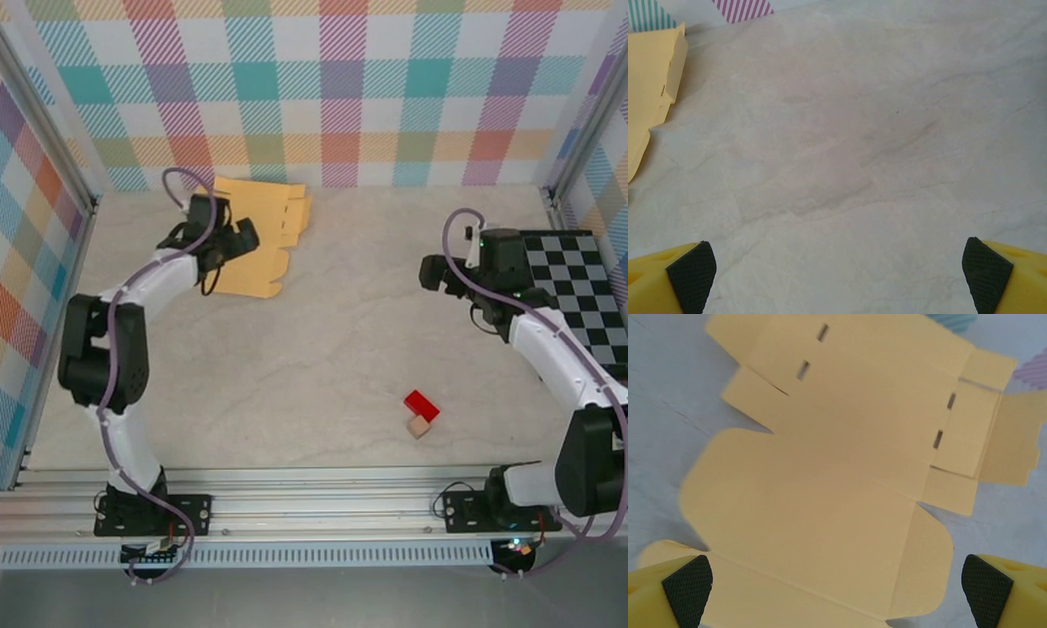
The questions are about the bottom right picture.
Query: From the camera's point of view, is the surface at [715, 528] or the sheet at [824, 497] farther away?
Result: sheet at [824, 497]
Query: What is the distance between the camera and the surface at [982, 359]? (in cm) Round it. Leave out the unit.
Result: 29
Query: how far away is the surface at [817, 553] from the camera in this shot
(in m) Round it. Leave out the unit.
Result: 0.20
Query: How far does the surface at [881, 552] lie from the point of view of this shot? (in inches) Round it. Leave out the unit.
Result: 8
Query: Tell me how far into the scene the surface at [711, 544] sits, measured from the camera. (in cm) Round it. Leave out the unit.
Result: 18
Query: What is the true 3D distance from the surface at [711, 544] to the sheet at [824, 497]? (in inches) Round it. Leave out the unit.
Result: 4
